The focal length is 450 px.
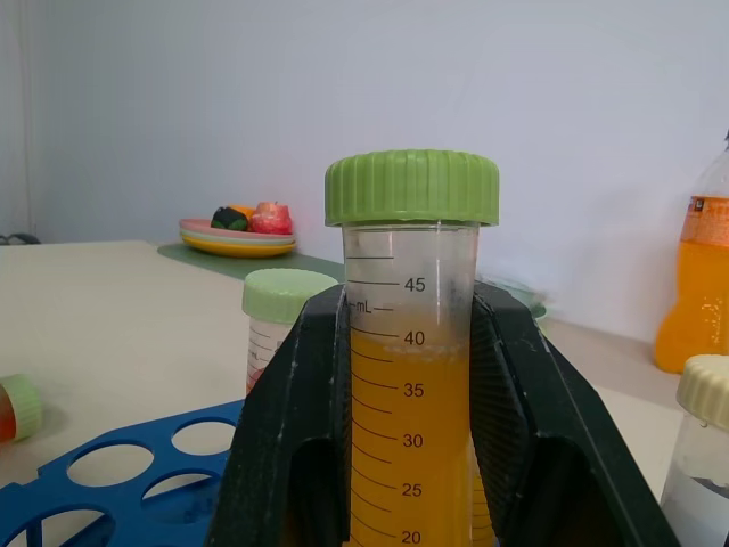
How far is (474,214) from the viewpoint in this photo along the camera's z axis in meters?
0.08

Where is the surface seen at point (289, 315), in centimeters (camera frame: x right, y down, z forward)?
(-2.2, 1.4, 14.9)

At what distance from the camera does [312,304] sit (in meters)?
0.09

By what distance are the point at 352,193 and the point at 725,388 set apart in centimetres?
11.2

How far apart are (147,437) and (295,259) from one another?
61.7 cm

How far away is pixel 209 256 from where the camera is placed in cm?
75.6

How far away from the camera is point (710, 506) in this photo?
0.12m

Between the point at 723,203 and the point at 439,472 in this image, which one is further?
the point at 723,203

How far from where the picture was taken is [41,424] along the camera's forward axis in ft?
0.83

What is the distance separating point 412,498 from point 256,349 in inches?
3.45

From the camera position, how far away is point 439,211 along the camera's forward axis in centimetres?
7.7

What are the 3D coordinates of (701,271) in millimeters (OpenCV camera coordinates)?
(331, 0, 429)

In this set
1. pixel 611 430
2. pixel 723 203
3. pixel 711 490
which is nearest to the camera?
pixel 611 430

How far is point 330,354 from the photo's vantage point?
70mm

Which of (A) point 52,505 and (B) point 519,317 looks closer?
(B) point 519,317

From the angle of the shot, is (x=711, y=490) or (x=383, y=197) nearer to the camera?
(x=383, y=197)

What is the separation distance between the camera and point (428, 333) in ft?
0.27

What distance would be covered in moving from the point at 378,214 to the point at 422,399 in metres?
0.04

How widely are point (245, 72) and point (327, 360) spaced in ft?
2.91

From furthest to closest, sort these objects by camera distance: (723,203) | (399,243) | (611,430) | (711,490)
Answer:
1. (723,203)
2. (711,490)
3. (399,243)
4. (611,430)

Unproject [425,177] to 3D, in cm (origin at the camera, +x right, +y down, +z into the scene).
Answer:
(1.1, -1.6, 7.6)

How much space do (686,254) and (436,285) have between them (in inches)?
18.56

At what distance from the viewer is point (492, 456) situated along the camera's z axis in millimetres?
71
